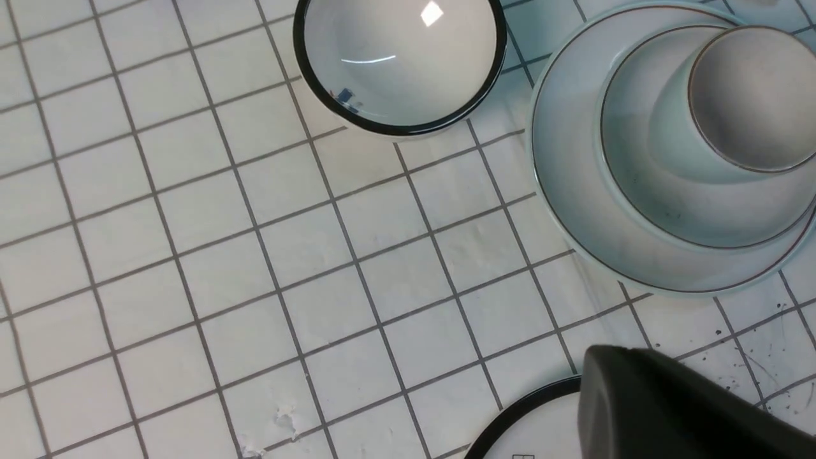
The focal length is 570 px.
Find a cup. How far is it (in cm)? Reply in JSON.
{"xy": [732, 122], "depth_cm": 27.5}
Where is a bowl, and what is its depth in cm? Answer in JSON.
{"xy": [400, 59], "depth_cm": 33.4}
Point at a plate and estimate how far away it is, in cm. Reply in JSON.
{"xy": [650, 263], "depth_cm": 33.0}
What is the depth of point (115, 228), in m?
0.330
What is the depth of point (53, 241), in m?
0.327
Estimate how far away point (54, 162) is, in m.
0.335
